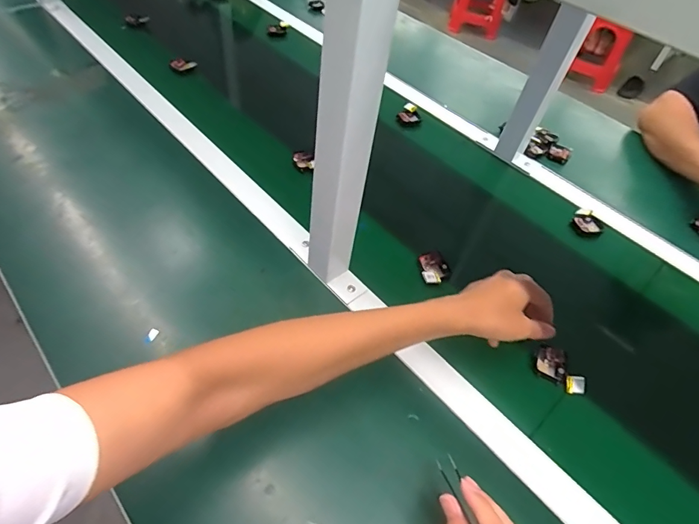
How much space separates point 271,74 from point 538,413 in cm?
94.2

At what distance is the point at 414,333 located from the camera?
390 mm

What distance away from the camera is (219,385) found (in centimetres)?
30.3

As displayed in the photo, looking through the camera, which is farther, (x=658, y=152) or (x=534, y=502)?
(x=658, y=152)

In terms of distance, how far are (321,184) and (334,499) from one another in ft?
1.004

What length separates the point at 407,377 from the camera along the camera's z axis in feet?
1.521

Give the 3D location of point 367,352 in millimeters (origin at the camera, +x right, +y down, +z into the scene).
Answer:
(16, 82, 375)

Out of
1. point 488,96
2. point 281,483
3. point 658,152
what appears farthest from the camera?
point 488,96

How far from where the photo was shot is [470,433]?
17.01 inches

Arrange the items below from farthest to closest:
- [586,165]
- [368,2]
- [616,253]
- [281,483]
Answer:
1. [586,165]
2. [616,253]
3. [281,483]
4. [368,2]

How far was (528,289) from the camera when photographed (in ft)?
1.473

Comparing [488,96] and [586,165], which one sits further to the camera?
[488,96]

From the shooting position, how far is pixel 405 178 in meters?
0.796

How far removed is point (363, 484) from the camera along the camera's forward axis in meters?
0.397

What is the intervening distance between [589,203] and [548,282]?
2.022 ft

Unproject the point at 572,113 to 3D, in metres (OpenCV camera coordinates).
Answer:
(0.493, -0.328, 0.927)

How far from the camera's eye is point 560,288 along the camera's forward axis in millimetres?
1232

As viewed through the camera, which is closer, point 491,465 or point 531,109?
point 491,465

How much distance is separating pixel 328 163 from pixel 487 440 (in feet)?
1.064

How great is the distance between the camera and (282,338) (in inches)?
13.18

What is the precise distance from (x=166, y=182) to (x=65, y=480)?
0.520 metres

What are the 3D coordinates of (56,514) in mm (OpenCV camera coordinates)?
(-153, 132, 214)

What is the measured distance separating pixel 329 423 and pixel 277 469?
65 millimetres
